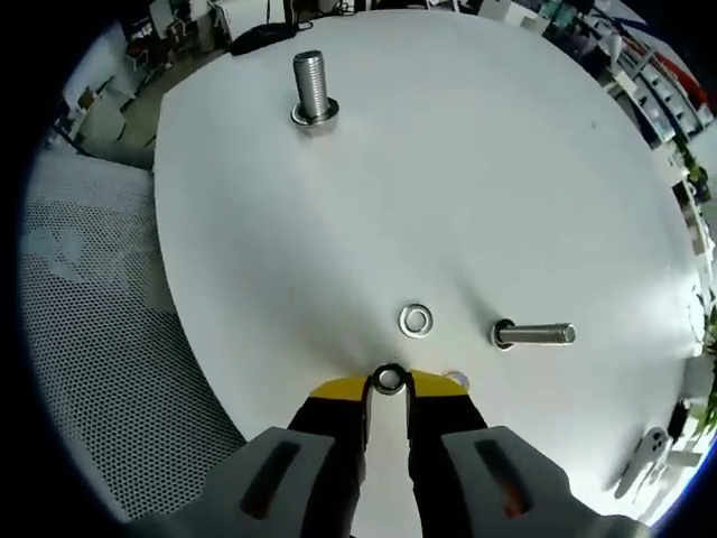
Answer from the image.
Can you estimate how wide the small washer at (415,308) actually is? [millimetres] Number only. 19
